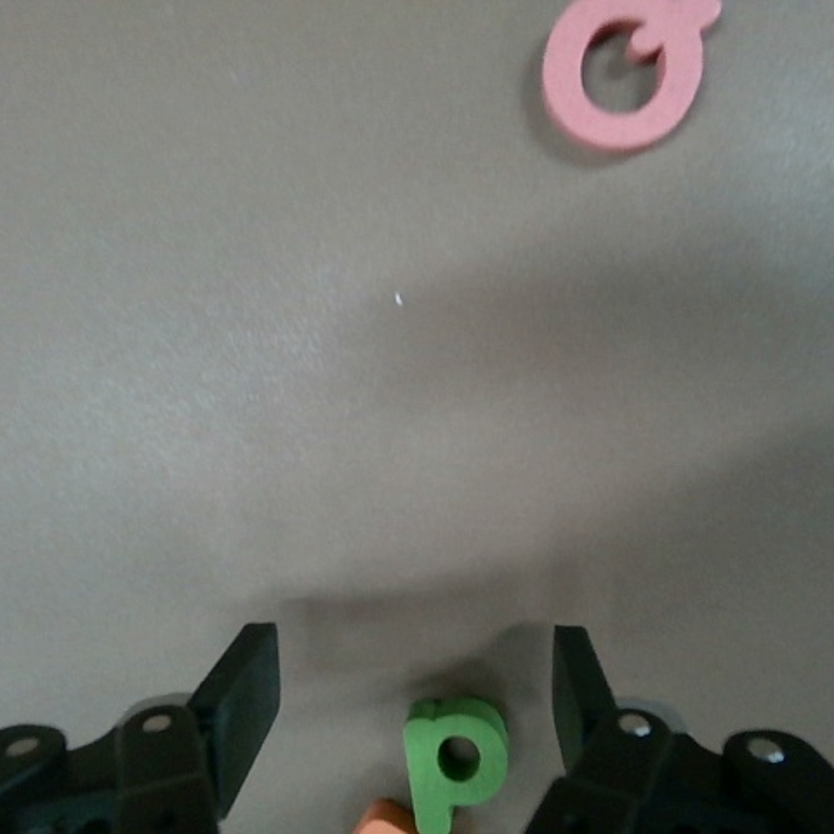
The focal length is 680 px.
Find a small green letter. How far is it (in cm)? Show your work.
Location: (447, 781)
Endpoints: (407, 766), (506, 766)
Apparent size = 506 - 407 = 99 px
Real size ≈ 2.4 cm
Distance = focal length · real size / apparent size = 680 · 2.4 / 99 = 16.5 cm
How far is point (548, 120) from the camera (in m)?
0.148
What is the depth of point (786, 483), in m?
0.155
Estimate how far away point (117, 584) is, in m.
0.168
